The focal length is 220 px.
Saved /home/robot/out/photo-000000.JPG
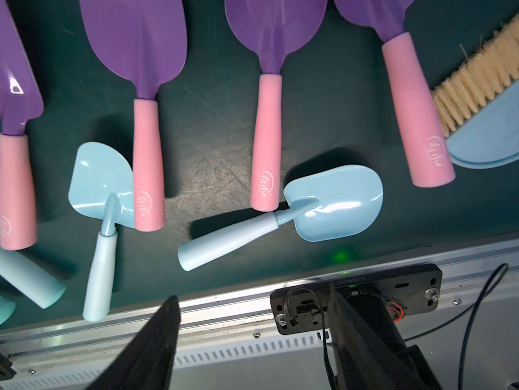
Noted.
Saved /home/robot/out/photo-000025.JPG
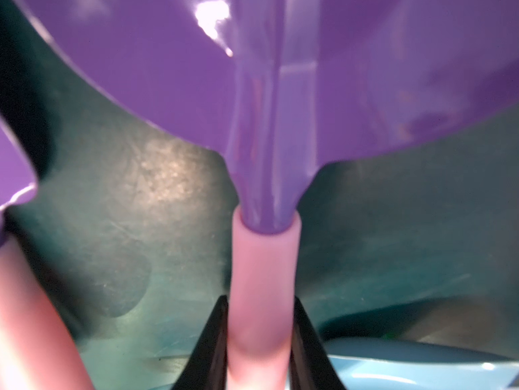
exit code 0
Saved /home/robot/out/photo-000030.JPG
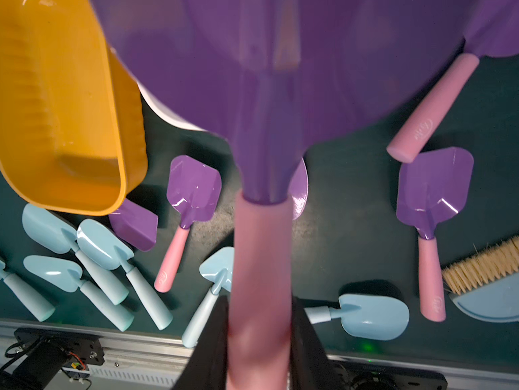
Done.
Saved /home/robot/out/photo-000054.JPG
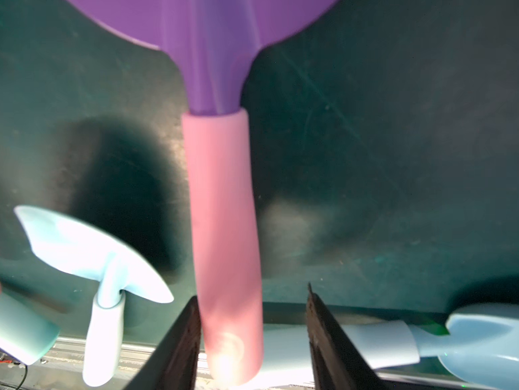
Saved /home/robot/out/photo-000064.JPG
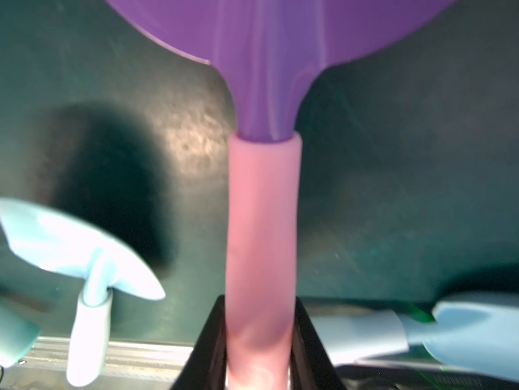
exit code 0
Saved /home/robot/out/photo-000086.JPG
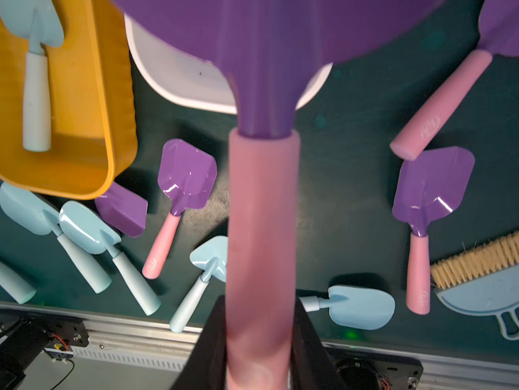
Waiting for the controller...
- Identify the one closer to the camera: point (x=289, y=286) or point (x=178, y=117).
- point (x=289, y=286)
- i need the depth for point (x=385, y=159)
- 25.5 cm
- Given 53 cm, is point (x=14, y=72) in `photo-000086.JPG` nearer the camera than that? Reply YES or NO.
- YES
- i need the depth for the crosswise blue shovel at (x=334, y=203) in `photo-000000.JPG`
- 21.9 cm
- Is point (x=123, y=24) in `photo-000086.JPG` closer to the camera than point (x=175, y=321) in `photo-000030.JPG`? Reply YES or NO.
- YES
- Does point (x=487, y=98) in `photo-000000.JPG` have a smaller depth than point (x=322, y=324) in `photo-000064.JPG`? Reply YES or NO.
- NO
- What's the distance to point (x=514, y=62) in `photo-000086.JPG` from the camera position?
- 21.0 cm
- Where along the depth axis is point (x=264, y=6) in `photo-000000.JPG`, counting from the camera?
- 15.1 cm
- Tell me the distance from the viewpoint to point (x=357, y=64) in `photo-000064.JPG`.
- 5.6 cm
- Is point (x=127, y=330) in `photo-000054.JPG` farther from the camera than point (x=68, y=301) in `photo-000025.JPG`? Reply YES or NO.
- YES
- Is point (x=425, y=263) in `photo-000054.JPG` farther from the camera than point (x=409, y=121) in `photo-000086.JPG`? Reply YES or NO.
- NO
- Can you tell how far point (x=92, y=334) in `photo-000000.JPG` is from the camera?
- 30.8 cm
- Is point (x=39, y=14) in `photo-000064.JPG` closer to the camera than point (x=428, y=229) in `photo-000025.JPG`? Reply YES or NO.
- YES
